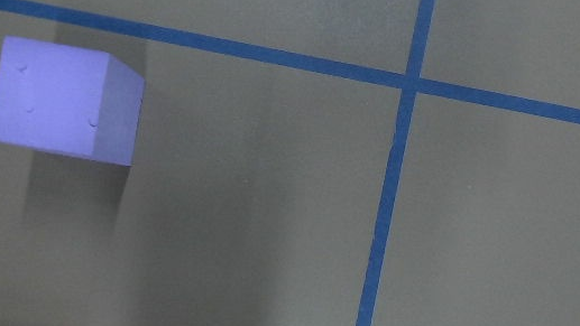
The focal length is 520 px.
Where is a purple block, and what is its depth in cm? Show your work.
Pixel: (68, 101)
Edges: (58, 152), (77, 47)
Apparent size = sqrt((77 - 58)^2 + (152 - 47)^2) = 107 px
Real size ≈ 6.1 cm
Distance = focal length * real size / apparent size = 520 * 6.1 / 107 = 29.6 cm
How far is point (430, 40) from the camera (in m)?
0.362
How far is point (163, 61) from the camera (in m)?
0.357
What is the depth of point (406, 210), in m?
0.360
